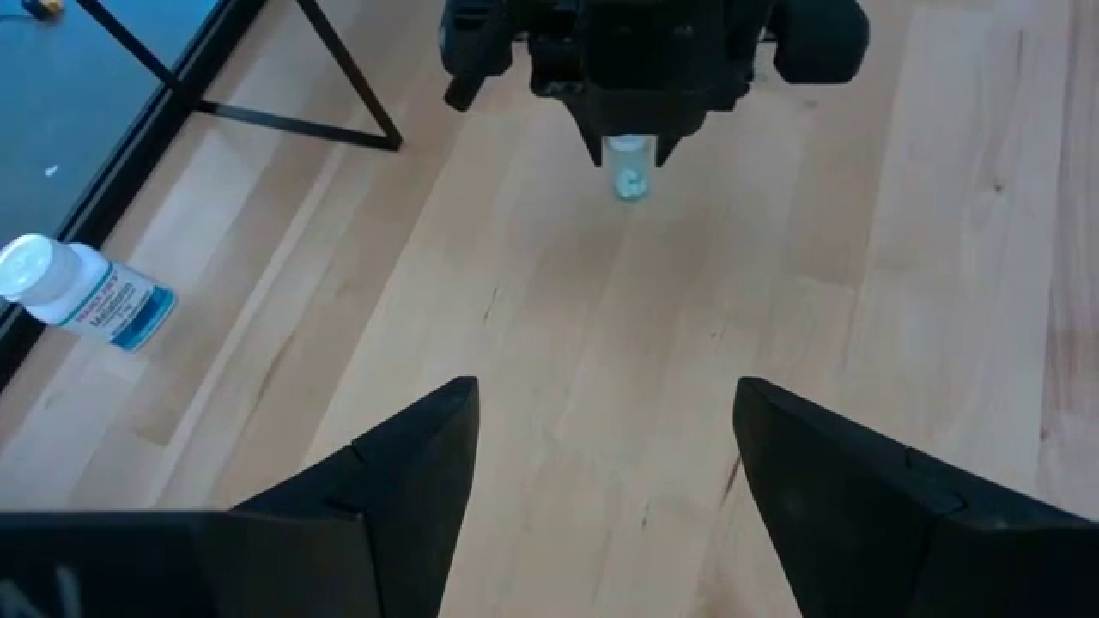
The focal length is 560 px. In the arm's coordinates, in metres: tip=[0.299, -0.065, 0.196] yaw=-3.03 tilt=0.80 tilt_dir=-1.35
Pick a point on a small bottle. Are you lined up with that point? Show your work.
Small bottle: at (78, 290)
Spot straight below the gripper: (616, 515)
Gap right in the picture ≈ -0.317 m
Gap up in the picture ≈ 0.124 m
Picture right, in the arm's axes = (cos(yaw), sin(yaw)) = (cos(-3.03), sin(-3.03)) = (-0.994, -0.111)
Picture up, in the arm's axes = (-sin(yaw), cos(yaw)) = (0.111, -0.994)
Move = gap right × picture right + gap up × picture up = -0.317 × (-0.994, -0.111) + 0.124 × (0.111, -0.994) = (0.329, -0.088) m
Goal = tip + move = (0.299, -0.065) + (0.329, -0.088) = (0.628, -0.153) m
Length of the move = √(0.329² + (-0.088)²) = 0.341 m
Lined up (within 0.02 m)? 0.341 ≥ 0.02, so no
